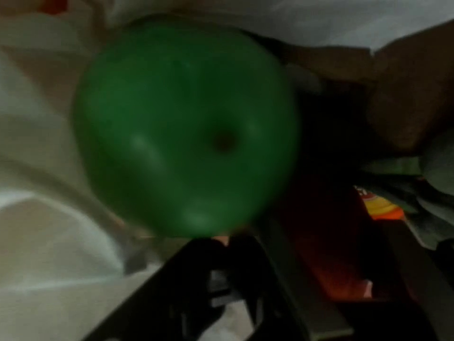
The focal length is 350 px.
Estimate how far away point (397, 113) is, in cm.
14.7
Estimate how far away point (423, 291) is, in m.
0.09
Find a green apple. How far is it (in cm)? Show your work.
Pixel: (186, 128)
Edges: (73, 109), (298, 150)
Apparent size = √((298 - 73)² + (150 - 109)²) = 229 px
Physical size ≈ 7.3 cm
Depth = focal length · physical size / apparent size = 350 · 7.3 / 229 = 11.2 cm
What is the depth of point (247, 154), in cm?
10.9
